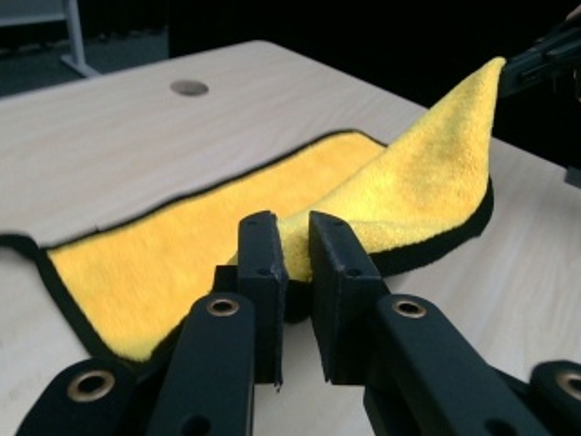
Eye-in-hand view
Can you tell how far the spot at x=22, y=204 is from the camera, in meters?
Roughly 0.294 m
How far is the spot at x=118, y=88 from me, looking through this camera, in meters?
Roughly 0.472 m
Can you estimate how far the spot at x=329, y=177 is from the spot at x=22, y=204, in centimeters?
Roughly 27.4 cm
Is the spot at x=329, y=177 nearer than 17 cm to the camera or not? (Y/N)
N
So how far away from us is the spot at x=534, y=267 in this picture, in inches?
Roughly 14.1 in
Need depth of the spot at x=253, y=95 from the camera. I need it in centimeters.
Roughly 52.2 cm
